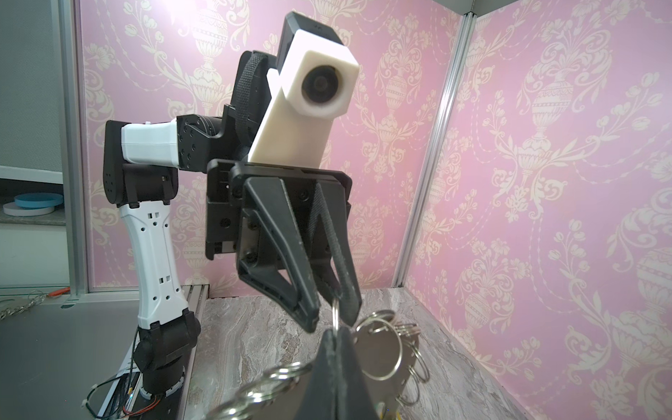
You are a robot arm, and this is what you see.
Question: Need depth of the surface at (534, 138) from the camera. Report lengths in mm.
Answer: 612 mm.

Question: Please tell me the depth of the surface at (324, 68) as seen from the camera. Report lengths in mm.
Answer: 124 mm.

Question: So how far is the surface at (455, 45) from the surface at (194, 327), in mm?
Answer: 1071 mm.

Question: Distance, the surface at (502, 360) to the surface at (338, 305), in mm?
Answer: 761 mm.

